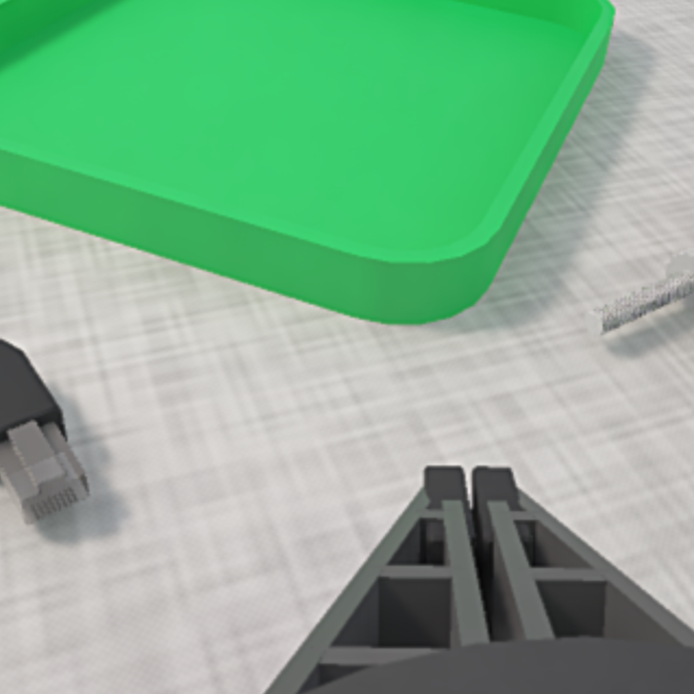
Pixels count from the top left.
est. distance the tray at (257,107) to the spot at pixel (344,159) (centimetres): 4
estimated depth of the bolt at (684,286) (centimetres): 22
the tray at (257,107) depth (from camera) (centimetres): 29
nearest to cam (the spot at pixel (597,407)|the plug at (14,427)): plug at (14,427)
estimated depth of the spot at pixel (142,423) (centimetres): 20
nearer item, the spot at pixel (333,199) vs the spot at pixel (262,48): spot at pixel (333,199)
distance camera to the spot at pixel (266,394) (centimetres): 20
